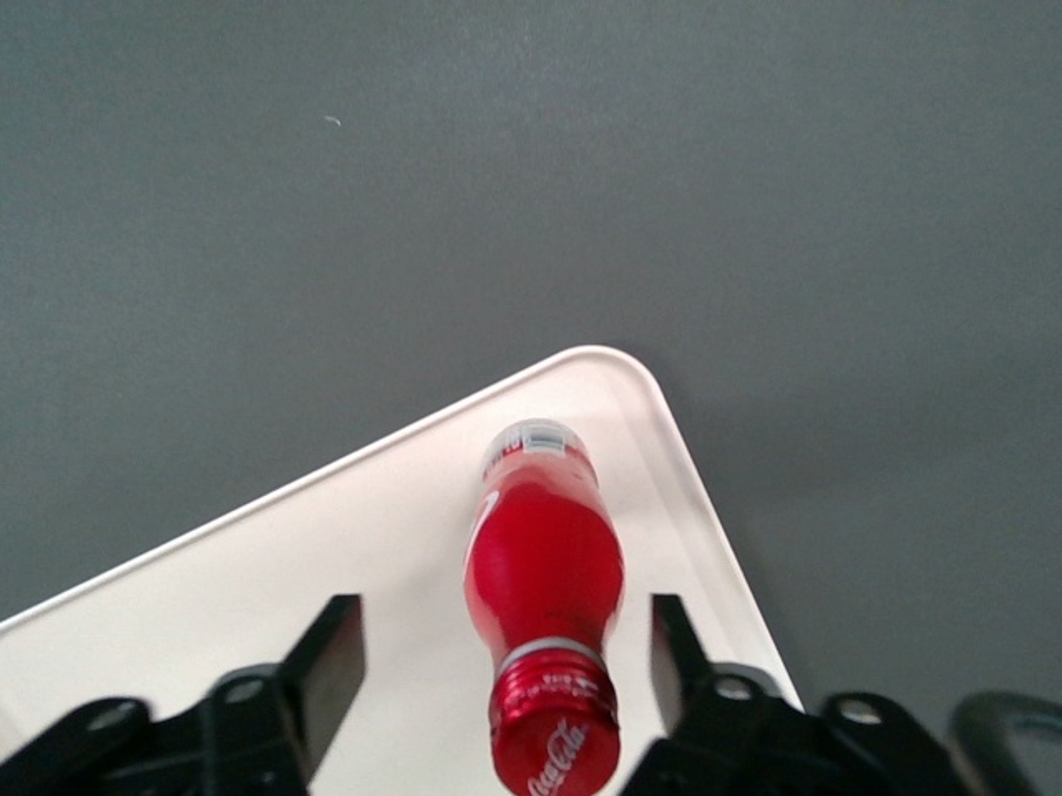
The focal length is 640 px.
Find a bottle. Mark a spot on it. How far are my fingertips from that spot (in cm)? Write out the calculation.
Where the fingertips would meet: at (498, 618), depth ~ 15.5 cm
Bottle: at (543, 564), depth ~ 16.7 cm
Forward = object depth - fingertip depth = 16.7 - 15.5 = 1.2 cm
Right of the fingertips ~ 1.1 cm
Down from the fingertips ~ -1.0 cm
Total distance = sqrt(forward**2 + right**2 + down**2) = sqrt(1.2**2 + 1.1**2 + (-1.0)**2) = 1.9 cm
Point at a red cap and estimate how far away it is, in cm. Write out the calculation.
Location: (555, 730)
Edge pixels: (490, 722), (616, 722)
Size in the image = 616 - 490 = 126 px
Actual size ~ 2.6 cm
Distance = focal length * actual size / size in the image = 640 * 2.6 / 126 = 13.2 cm
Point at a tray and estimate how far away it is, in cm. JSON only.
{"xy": [219, 601], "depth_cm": 31.5}
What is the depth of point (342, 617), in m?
0.133
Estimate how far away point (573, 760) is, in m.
0.127
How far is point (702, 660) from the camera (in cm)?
11.3
